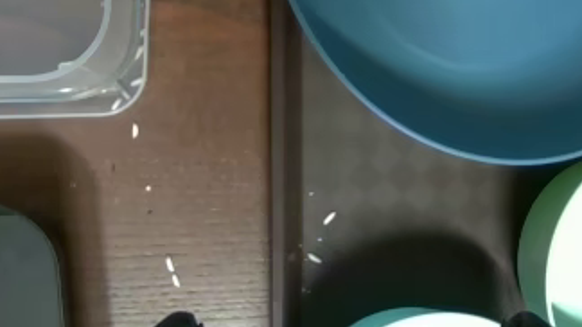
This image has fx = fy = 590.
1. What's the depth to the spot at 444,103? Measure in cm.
Approximately 25.7 cm
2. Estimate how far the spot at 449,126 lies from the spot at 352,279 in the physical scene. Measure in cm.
Approximately 8.2 cm
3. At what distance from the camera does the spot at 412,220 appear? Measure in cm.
Approximately 26.8 cm
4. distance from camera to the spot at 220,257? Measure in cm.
Approximately 26.1 cm
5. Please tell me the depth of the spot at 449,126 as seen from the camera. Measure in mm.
Approximately 238 mm
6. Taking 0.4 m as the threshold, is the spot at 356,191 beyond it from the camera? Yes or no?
No
